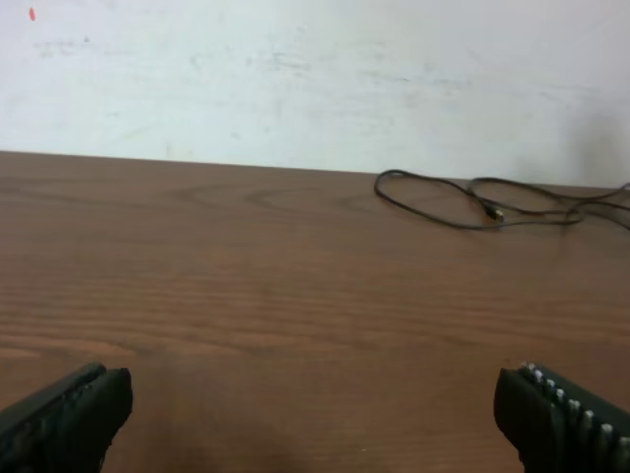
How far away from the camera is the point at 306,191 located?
0.57 metres

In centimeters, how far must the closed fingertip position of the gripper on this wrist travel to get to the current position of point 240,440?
19.4

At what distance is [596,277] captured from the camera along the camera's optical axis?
1.565ft

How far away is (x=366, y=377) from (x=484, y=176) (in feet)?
1.59

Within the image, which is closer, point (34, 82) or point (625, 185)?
point (34, 82)

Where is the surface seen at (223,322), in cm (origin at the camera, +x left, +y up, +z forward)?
(7.4, -6.9, 34.4)

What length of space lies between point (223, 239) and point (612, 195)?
0.66 meters

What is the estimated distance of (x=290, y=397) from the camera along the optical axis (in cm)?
29.2

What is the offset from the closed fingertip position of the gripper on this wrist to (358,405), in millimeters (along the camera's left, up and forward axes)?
(-31, -82, 198)

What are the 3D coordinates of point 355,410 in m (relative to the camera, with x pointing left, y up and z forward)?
(-0.027, -0.119, 0.289)

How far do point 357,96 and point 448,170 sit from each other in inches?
7.61

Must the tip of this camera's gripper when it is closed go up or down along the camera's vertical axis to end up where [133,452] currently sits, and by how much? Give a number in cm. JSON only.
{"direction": "down", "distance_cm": 9.1}

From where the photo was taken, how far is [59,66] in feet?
1.70

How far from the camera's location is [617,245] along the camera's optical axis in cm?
55.5

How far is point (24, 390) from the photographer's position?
26.9 centimetres

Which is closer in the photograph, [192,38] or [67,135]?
[192,38]

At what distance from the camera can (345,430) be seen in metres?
0.28

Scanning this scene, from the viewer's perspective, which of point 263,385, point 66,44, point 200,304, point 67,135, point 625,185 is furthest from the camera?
point 625,185

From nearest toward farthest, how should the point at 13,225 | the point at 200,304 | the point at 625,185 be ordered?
1. the point at 200,304
2. the point at 13,225
3. the point at 625,185

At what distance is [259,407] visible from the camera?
0.28 metres

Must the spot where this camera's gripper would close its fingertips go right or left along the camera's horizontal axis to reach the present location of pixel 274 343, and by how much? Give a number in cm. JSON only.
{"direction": "left", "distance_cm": 3.1}

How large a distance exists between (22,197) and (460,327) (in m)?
0.47

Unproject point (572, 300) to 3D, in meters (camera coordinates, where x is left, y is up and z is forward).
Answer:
(-0.265, -0.065, 0.433)

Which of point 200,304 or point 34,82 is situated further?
point 34,82

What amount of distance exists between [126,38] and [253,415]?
1.535 ft

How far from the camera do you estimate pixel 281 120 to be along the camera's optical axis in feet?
1.94

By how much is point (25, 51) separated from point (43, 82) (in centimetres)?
3.6
